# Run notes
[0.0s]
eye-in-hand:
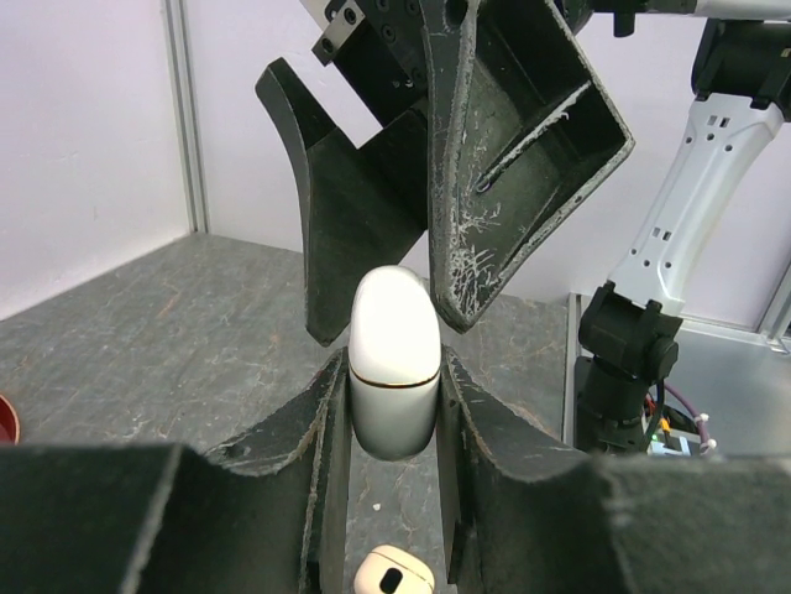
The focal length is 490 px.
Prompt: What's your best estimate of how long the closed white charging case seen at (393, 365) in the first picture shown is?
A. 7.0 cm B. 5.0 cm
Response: B.

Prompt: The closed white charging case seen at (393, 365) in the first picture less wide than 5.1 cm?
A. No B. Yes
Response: B.

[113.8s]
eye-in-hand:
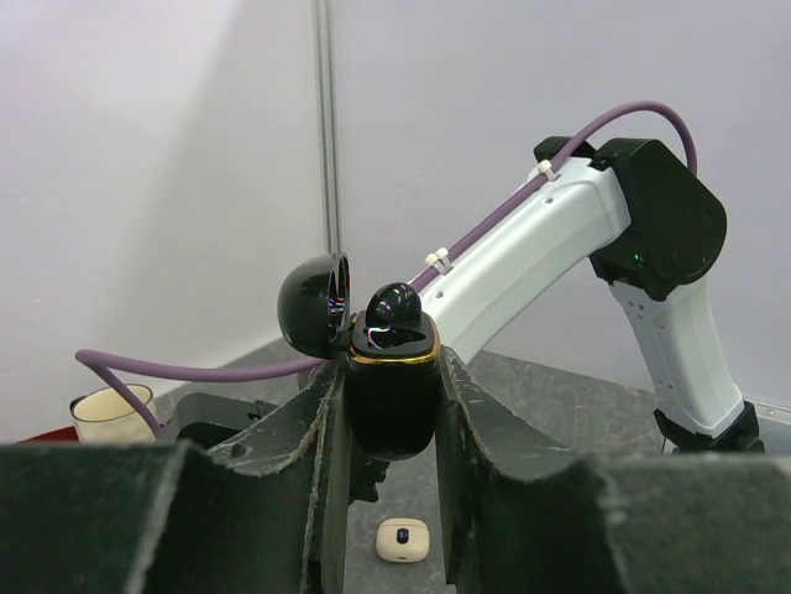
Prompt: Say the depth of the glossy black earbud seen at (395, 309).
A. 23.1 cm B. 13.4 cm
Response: B.

